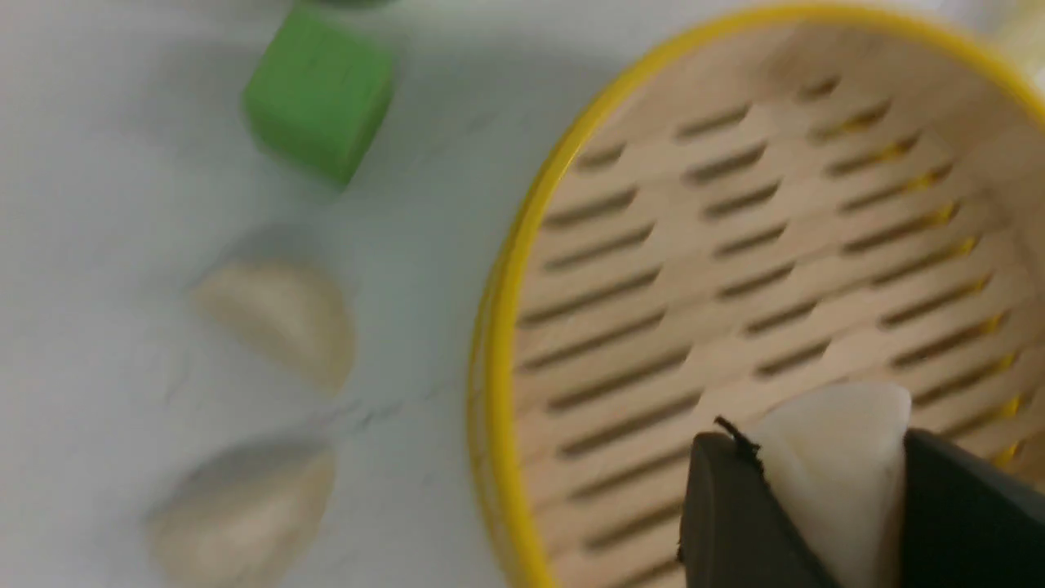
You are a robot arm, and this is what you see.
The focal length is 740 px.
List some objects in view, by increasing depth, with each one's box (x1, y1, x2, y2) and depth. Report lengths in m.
1. green block: [243, 8, 394, 185]; 0.242 m
2. round bamboo steamer: [469, 4, 1045, 588]; 0.269 m

